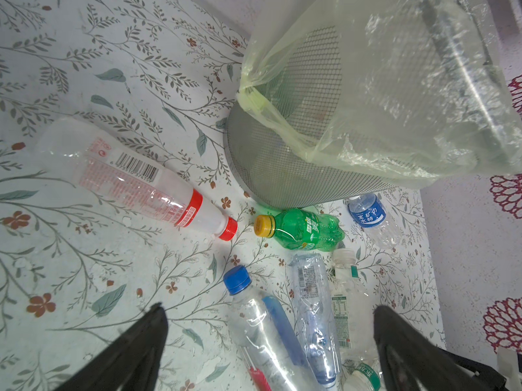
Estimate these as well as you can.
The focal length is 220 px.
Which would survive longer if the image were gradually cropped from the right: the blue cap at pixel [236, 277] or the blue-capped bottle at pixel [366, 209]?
the blue cap
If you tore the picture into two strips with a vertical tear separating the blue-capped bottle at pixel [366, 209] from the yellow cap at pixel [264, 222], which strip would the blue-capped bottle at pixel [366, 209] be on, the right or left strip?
right
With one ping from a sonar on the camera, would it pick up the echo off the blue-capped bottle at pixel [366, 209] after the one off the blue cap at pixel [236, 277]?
yes
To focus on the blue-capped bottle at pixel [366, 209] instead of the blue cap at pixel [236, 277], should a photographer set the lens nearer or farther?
farther
